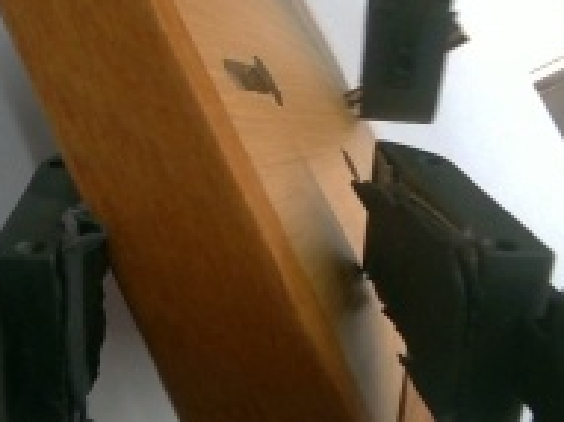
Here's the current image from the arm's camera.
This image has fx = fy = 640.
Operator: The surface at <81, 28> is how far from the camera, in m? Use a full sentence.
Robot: From the viewpoint of this photo, the surface at <81, 28> is 0.072 metres away.
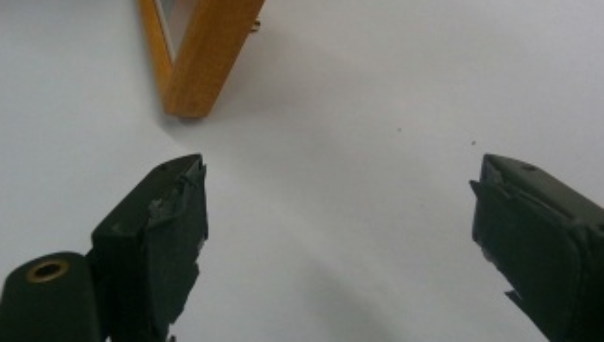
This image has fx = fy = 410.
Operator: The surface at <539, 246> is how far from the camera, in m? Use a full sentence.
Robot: From the viewpoint of this photo, the surface at <539, 246> is 0.076 metres away.
